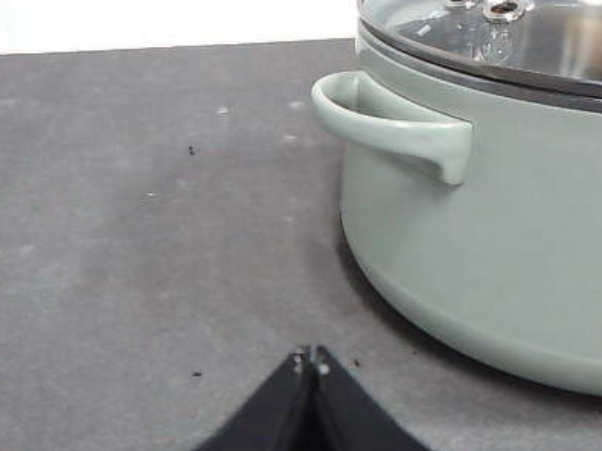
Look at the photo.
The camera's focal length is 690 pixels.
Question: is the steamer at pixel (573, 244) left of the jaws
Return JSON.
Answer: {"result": false}

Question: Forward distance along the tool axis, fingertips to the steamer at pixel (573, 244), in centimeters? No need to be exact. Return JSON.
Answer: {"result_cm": 11}

